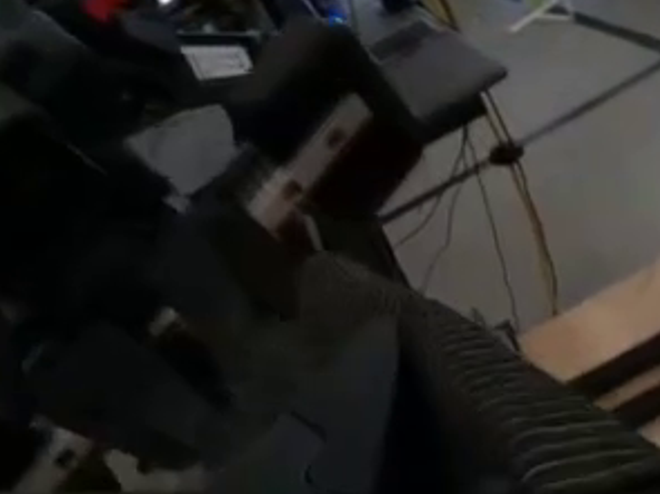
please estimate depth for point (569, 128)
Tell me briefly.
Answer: Judging by eye, point (569, 128) is 109.4 inches from the camera.
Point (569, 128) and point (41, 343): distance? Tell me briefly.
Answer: Point (569, 128) and point (41, 343) are 110.7 inches apart.
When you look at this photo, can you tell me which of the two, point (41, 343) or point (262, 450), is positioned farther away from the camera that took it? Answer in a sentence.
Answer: Of the two, point (41, 343) and point (262, 450), the farther is point (41, 343).
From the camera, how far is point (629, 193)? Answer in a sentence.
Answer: The distance from the camera to point (629, 193) comes out to 89.9 inches.
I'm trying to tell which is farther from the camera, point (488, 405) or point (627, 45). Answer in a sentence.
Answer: From the camera's viewpoint, the farther of point (488, 405) and point (627, 45) is point (627, 45).
